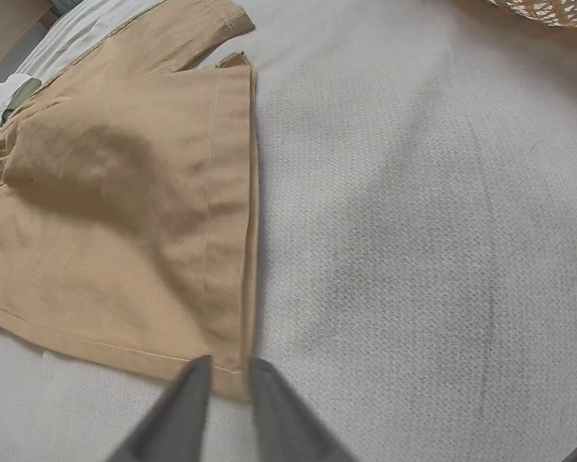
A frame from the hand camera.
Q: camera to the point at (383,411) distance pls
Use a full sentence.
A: The point at (383,411) has a depth from the camera of 9.1 centimetres.
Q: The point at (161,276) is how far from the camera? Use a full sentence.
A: Looking through the camera, the point at (161,276) is about 12.3 centimetres away.
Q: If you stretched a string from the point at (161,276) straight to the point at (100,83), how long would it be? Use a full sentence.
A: Measured in 3D, the distance from the point at (161,276) to the point at (100,83) is 31.3 centimetres.
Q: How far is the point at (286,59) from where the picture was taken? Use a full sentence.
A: In this image, the depth of the point at (286,59) is roughly 17.8 centimetres.
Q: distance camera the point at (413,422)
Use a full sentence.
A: Measured from the camera, the point at (413,422) is 8.7 centimetres away.
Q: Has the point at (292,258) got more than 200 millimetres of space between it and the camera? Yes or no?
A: no
